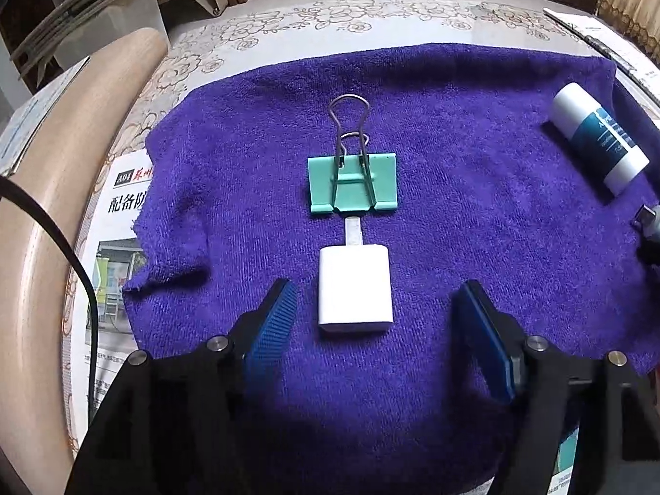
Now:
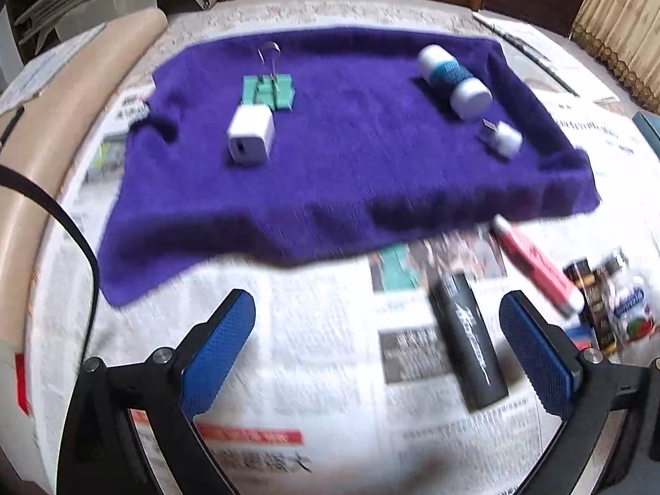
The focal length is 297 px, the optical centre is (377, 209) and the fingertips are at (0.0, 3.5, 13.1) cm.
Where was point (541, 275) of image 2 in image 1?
out of view
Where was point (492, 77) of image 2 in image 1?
[618, 116]
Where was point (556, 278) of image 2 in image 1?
out of view
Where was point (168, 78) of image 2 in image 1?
[170, 164]
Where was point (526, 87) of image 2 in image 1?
out of view
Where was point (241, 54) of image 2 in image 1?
[281, 95]
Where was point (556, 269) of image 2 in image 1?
out of view
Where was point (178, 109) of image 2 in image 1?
[199, 218]
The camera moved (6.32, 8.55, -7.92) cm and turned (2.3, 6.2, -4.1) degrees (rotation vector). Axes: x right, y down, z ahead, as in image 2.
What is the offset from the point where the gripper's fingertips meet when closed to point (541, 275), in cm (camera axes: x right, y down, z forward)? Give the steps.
In image 1: out of view, so can't triangulate
Estimated depth ~ 16.7 cm
Right of the camera ~ 10.6 cm
Down from the camera ~ 4.3 cm
Offset = (right, down, depth) - fingertips = (10.6, 4.3, 16.7) - (0.0, 3.5, 13.1) = (10.6, 0.8, 3.6) cm
Would the fingertips close on that exact spot? no
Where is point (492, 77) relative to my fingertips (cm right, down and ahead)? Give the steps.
In image 1: (618, 116)
Lens distortion: too large to triangulate
Estimated depth ~ 27.9 cm
Right of the camera ~ 12.4 cm
Down from the camera ~ -14.1 cm
Offset = (right, down, depth) - fingertips = (12.4, -14.1, 27.9) - (0.0, 3.5, 13.1) = (12.4, -17.6, 14.8) cm
Would the fingertips close on that exact spot? no
